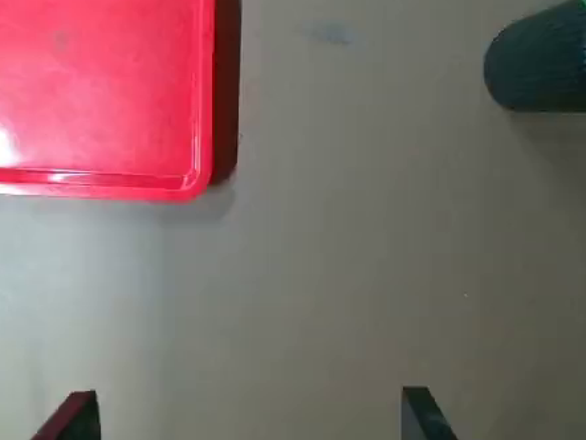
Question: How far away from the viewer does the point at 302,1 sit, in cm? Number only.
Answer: 52.0

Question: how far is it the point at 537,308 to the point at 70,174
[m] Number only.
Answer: 0.543

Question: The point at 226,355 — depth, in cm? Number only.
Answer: 60.3

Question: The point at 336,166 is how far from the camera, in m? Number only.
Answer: 0.556

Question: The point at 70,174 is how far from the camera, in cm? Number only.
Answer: 55.4

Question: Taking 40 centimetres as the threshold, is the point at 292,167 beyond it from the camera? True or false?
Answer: true

